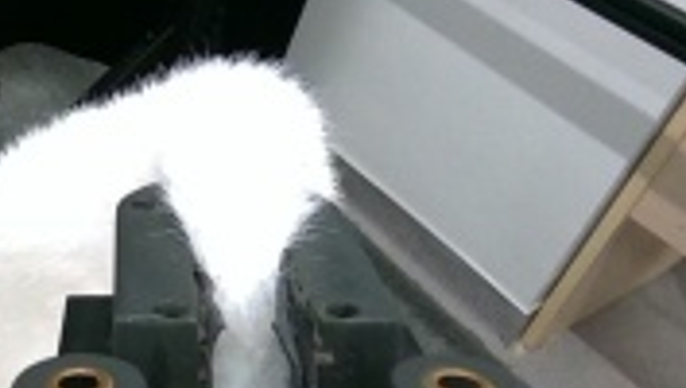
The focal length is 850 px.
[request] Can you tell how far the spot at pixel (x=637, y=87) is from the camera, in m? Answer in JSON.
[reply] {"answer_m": 1.36}
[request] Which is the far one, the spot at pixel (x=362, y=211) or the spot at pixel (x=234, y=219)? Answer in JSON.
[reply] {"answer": "spot at pixel (x=362, y=211)"}
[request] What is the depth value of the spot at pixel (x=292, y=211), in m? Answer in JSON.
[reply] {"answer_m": 0.11}
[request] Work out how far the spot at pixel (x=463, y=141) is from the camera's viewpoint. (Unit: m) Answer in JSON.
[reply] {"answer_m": 1.58}
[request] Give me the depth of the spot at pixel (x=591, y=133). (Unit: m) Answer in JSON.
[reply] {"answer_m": 1.42}
